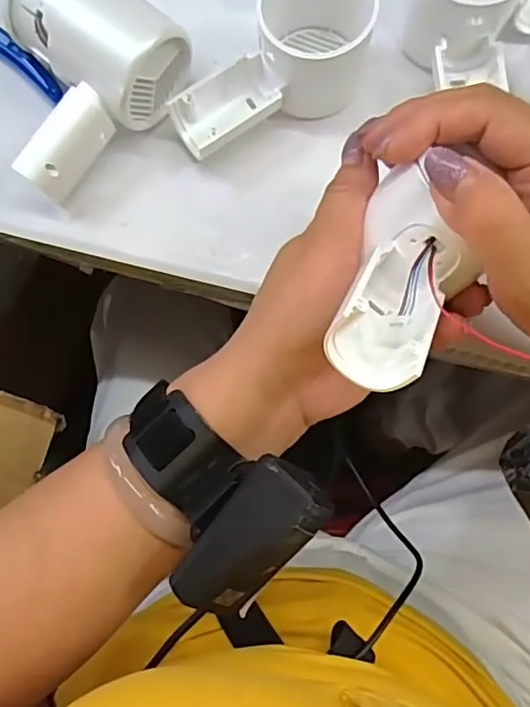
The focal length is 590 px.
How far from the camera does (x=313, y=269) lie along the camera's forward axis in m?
0.244

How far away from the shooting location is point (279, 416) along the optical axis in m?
0.253

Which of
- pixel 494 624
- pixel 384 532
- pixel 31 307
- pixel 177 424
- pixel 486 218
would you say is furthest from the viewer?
pixel 31 307

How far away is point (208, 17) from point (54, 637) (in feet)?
1.123

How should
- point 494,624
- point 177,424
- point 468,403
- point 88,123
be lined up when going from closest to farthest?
point 177,424 → point 88,123 → point 494,624 → point 468,403

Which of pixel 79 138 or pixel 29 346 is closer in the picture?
pixel 79 138

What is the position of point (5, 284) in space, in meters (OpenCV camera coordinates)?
(-0.357, -0.095, 0.785)

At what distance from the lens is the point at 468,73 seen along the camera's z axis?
0.334 meters

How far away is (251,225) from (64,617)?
222mm

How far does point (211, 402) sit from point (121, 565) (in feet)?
0.270

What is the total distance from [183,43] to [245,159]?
0.221ft

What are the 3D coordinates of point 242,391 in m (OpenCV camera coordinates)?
(-0.010, 0.016, 0.243)

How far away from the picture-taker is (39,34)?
303 millimetres

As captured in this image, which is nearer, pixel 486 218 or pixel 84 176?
pixel 486 218

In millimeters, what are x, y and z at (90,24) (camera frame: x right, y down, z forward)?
(-89, -167, 295)

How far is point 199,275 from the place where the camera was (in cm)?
32.8

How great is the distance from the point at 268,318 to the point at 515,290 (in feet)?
0.304

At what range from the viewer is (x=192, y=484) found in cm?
24.6

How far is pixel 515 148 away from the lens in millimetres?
218

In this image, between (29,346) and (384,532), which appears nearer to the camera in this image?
(384,532)

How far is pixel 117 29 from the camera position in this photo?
0.295 meters

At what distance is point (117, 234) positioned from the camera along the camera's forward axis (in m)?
0.324

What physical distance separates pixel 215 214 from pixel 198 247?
0.070 feet
